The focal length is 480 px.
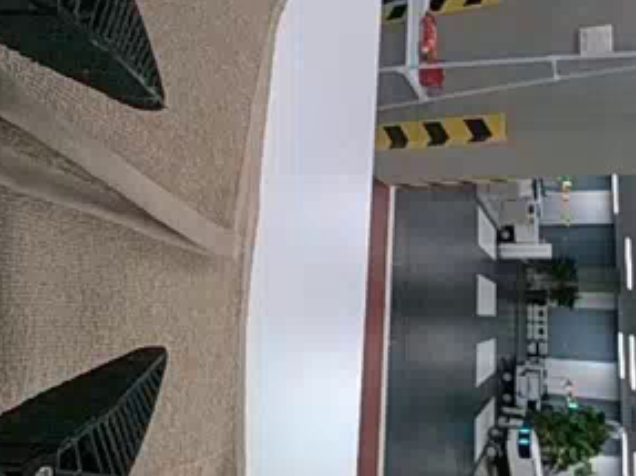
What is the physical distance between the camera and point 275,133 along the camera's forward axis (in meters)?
0.370

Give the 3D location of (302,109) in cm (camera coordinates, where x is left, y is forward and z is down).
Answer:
(1.2, 40.6, -10.9)

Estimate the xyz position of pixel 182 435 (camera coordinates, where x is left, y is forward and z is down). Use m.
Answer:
(0.072, 0.267, 0.106)

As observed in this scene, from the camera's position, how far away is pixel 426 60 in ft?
6.427

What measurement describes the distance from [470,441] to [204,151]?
6162 millimetres

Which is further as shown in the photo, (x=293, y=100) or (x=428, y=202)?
(x=428, y=202)

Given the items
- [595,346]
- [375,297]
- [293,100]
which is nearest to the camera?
[293,100]

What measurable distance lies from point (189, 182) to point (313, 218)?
6.54 inches

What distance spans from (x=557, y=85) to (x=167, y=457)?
6.826ft

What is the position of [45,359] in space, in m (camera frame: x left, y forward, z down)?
(0.109, 0.203, 0.049)

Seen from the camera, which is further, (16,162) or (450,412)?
(450,412)

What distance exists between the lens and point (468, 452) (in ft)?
18.045

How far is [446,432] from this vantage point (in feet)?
14.997

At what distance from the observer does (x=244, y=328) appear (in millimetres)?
313

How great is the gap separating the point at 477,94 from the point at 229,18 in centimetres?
194.3

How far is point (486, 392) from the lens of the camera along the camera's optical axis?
260.93 inches

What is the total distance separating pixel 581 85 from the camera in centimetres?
184.1

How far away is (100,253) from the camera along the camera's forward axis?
225 mm

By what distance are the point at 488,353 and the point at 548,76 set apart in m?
5.784

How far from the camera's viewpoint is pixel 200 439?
10.99 inches

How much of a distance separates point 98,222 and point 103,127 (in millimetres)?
44

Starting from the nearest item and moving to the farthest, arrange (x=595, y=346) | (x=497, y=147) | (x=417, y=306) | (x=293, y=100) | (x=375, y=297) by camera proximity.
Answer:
(x=293, y=100), (x=497, y=147), (x=375, y=297), (x=417, y=306), (x=595, y=346)

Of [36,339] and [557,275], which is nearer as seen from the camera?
[36,339]
